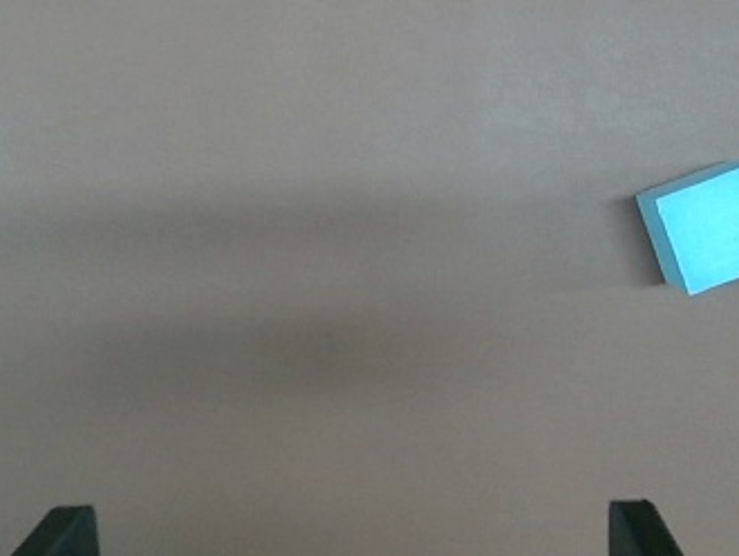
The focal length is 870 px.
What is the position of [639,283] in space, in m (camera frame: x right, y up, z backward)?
(0.169, -0.003, -0.538)

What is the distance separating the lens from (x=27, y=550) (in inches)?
5.41

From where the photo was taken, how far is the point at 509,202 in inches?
21.22

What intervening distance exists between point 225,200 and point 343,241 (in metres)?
0.080

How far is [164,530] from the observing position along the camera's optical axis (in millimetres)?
592

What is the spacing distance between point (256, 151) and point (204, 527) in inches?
9.80

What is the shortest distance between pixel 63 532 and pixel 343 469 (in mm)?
441

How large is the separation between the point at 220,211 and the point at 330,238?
7.3 cm

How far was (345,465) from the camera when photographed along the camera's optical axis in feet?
1.882

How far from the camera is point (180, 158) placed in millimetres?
557

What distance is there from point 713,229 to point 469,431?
0.199 metres

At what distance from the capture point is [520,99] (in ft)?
1.737

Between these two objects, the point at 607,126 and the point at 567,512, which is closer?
the point at 607,126

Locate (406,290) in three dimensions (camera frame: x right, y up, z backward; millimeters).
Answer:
(24, -7, -554)

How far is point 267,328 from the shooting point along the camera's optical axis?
567 mm

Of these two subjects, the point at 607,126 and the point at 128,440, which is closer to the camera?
the point at 607,126

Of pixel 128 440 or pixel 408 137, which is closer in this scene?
pixel 408 137

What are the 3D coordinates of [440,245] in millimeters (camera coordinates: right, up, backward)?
(45, 21, -548)

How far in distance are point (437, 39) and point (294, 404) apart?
250mm

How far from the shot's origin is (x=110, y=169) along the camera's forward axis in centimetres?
56.3

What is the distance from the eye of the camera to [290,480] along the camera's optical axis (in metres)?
0.579
